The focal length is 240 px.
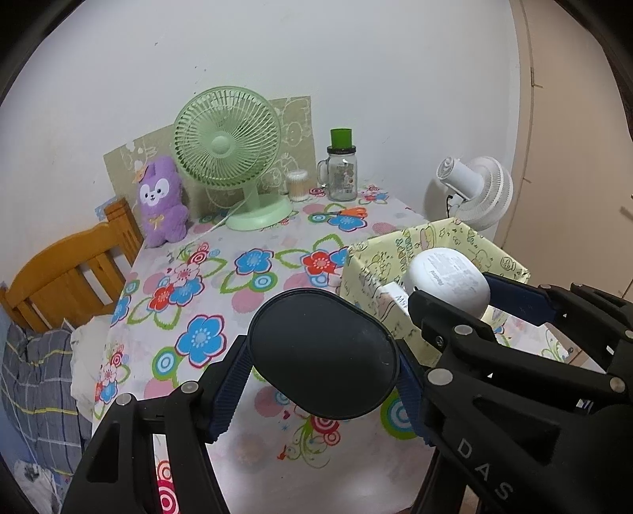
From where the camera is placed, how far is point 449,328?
8.7cm

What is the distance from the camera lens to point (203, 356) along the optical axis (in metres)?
0.289

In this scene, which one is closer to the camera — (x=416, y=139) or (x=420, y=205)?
(x=416, y=139)

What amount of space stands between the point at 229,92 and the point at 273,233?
0.306m

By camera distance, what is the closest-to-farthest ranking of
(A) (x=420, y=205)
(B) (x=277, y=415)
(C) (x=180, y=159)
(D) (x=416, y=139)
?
1. (B) (x=277, y=415)
2. (C) (x=180, y=159)
3. (D) (x=416, y=139)
4. (A) (x=420, y=205)

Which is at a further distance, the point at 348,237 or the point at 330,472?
the point at 348,237

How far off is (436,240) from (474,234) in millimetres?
60

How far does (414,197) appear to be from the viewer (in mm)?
847

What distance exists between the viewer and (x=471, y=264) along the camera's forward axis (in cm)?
12.2

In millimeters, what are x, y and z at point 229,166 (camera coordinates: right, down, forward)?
(-167, -204, 396)

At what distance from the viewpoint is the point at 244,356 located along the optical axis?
9.8 centimetres

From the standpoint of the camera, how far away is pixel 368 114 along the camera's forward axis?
1.972 ft

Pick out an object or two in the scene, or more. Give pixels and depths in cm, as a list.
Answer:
- black case [322, 352]: 10.3 cm

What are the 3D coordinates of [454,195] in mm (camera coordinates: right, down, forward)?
(461, -274, 706)

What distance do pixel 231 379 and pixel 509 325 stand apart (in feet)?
1.222

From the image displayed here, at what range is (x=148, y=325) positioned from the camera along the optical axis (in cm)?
33.1

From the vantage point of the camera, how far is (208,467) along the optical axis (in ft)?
0.134

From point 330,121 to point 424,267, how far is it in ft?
2.085
